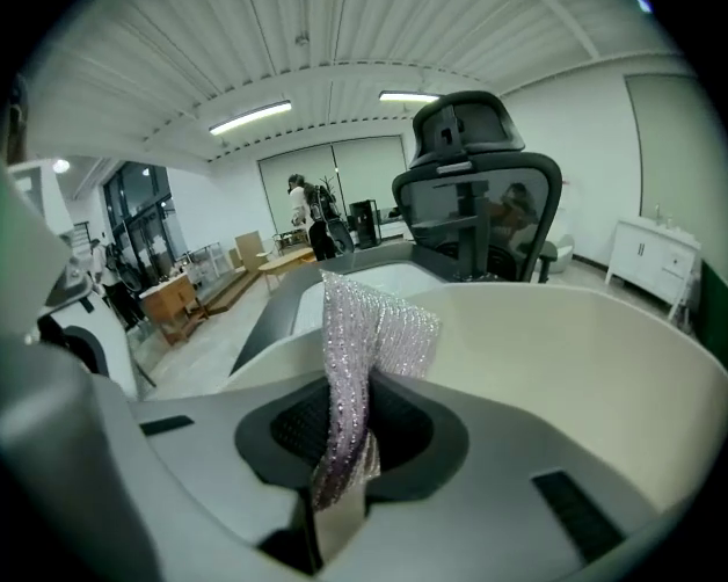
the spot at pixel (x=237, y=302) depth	2.5 m.
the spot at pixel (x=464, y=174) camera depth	0.4 m.
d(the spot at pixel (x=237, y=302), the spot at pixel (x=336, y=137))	3.7 m.
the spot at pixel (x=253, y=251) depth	3.4 m.
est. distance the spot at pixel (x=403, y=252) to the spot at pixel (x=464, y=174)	0.3 m.
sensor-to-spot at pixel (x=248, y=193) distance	3.0 m.
